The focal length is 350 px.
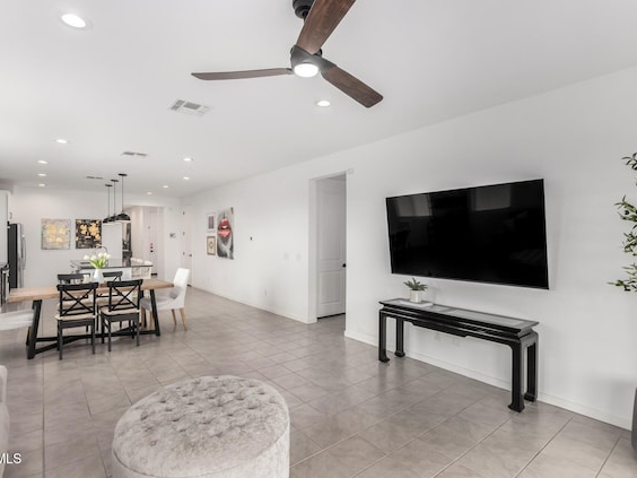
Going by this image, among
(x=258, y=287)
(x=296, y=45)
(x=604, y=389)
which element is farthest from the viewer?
(x=258, y=287)

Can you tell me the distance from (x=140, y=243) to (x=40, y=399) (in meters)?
10.0

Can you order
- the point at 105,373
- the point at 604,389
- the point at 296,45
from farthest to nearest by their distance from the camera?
the point at 105,373 > the point at 604,389 > the point at 296,45

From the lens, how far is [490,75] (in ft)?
9.31

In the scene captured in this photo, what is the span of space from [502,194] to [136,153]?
485 centimetres

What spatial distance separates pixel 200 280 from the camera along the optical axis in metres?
9.61

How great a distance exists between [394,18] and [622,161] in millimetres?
2159

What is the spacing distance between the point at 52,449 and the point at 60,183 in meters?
7.50

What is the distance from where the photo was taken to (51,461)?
2.20 meters

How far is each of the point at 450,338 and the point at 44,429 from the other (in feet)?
12.4

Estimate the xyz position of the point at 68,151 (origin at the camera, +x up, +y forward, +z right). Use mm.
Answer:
(1281, 4977, -3690)

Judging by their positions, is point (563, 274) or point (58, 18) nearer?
point (58, 18)

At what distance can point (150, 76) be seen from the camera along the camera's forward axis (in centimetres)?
268

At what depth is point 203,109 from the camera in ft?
11.1

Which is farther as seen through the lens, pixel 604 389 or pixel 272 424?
pixel 604 389

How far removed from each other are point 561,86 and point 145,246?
1223 cm

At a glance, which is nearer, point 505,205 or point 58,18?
point 58,18

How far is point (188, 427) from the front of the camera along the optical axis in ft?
5.60

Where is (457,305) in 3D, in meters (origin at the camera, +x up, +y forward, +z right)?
(-0.72, 3.83, 1.49)

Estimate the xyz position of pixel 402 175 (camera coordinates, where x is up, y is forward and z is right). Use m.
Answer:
(0.78, 4.34, 1.02)

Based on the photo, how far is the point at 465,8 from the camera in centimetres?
200

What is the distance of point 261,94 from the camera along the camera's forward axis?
10.1 feet

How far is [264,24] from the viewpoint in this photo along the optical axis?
2059mm
